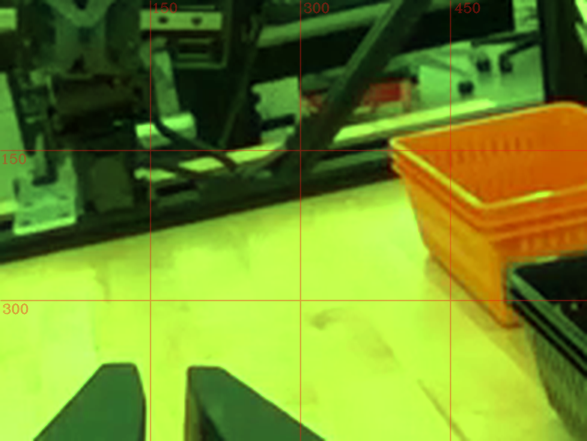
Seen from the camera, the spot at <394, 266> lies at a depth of 62.0 cm.
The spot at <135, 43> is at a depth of 57.4 cm.
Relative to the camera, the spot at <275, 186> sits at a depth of 77.4 cm.
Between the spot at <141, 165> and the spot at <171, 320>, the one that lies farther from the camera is the spot at <141, 165>.
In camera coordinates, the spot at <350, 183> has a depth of 78.3 cm.
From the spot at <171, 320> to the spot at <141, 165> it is 24.3 cm.
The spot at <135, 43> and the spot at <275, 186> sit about 22.9 cm from each other.
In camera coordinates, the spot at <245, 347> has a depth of 54.4 cm.
